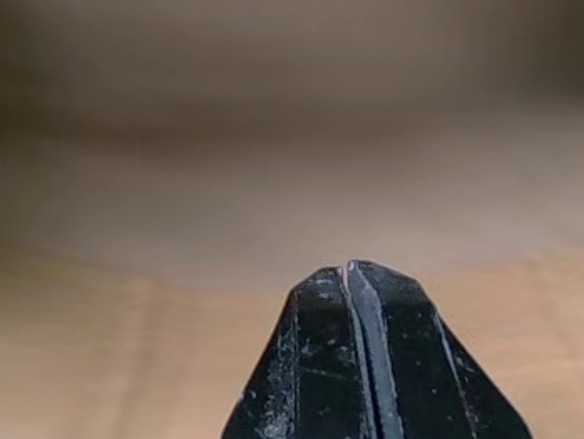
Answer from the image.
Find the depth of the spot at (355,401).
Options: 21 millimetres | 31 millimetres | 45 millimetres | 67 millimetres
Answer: 67 millimetres
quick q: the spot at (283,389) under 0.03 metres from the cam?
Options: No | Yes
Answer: No
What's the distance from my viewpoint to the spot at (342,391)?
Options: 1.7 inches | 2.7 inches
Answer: 2.7 inches
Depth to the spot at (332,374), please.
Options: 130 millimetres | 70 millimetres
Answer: 70 millimetres
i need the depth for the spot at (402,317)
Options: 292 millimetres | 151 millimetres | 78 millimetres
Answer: 78 millimetres
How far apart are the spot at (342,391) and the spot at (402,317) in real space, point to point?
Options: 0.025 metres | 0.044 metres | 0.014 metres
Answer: 0.014 metres
